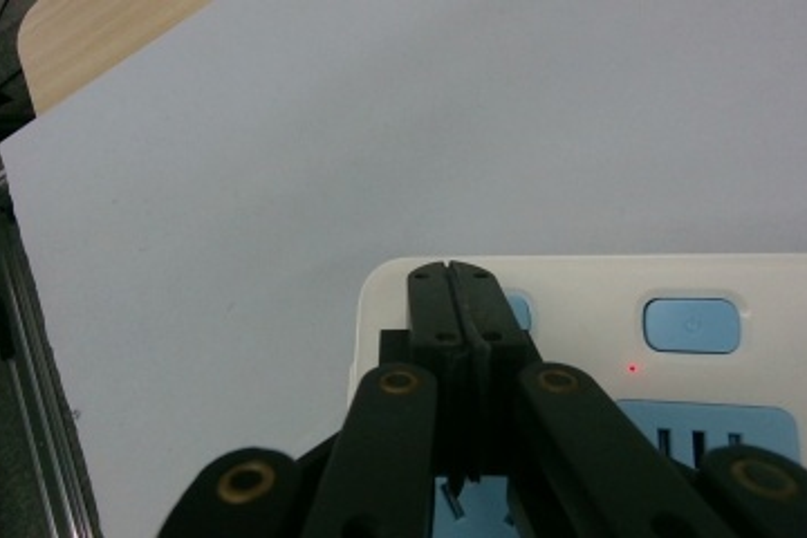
How wide is the blue switch button located at column 693, row 326, so I know how far to open the claw? 1.1 centimeters
